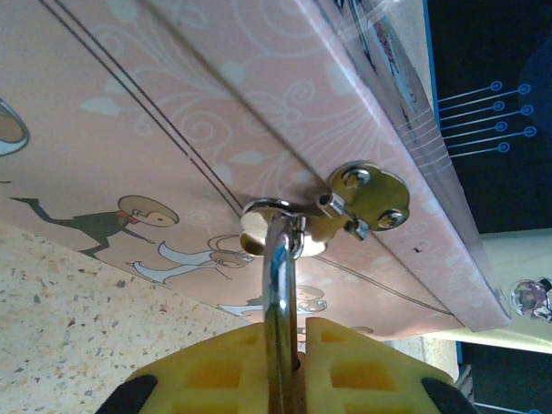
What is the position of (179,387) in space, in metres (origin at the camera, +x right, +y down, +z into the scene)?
(-0.017, 0.031, 0.061)

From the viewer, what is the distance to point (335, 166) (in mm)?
60

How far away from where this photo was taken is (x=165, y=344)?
0.16 m

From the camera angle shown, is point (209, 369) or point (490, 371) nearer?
point (209, 369)

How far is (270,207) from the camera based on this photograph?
0.07m

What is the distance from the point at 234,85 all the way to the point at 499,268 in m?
0.42

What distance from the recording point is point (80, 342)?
135 mm

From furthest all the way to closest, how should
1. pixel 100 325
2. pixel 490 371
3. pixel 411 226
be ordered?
1. pixel 490 371
2. pixel 100 325
3. pixel 411 226

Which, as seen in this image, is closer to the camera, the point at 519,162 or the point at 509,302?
the point at 509,302

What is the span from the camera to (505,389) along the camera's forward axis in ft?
1.82

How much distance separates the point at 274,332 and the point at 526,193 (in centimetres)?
64.8

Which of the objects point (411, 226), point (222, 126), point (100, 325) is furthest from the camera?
point (100, 325)

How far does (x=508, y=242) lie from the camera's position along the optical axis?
38.6 centimetres

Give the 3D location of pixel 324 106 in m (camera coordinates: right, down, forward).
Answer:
(0.007, -0.014, 0.050)

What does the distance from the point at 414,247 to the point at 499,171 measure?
24.22 inches

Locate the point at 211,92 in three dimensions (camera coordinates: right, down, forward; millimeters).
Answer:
(-9, -16, 49)

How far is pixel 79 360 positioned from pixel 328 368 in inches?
4.43

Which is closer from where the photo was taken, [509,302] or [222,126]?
[222,126]

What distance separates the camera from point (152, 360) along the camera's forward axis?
0.514 feet

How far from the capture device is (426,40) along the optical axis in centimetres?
67.4

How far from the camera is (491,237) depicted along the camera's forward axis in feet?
1.37

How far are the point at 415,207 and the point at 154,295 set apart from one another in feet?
0.42

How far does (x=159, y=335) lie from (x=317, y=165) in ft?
0.44
